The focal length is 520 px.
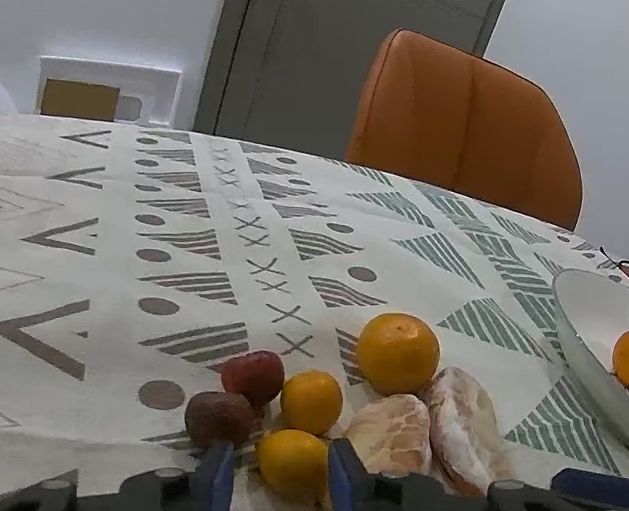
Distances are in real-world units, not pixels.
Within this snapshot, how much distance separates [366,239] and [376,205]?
0.272ft

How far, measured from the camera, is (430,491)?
91 mm

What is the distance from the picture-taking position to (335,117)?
1700 millimetres

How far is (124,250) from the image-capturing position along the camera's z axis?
25.8 centimetres

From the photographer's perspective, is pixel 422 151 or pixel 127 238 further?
pixel 422 151

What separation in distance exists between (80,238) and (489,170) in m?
0.720

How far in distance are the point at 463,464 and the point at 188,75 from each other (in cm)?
155.4

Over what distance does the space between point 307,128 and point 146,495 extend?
167.7cm

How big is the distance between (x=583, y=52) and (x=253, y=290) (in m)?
1.362

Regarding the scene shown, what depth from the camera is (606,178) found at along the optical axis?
1.121 meters

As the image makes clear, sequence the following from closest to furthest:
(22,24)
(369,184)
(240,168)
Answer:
1. (240,168)
2. (369,184)
3. (22,24)

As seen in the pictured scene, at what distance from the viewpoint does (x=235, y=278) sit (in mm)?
268

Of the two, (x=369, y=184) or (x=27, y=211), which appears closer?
(x=27, y=211)

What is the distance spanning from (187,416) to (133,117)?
153.8 centimetres

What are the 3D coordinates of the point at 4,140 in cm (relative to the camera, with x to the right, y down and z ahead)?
(-23.8, -9.8, 34.8)

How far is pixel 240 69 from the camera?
1.551 metres

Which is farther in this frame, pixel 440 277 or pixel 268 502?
pixel 440 277

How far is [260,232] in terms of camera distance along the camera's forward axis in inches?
12.48

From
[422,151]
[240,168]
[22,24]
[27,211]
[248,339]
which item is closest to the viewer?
[248,339]

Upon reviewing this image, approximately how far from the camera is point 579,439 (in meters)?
0.240

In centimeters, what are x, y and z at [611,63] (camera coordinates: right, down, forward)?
(76.1, -51.7, 112.0)

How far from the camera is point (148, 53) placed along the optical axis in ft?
4.794

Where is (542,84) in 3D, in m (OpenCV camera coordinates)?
(0.670, -0.519, 1.375)
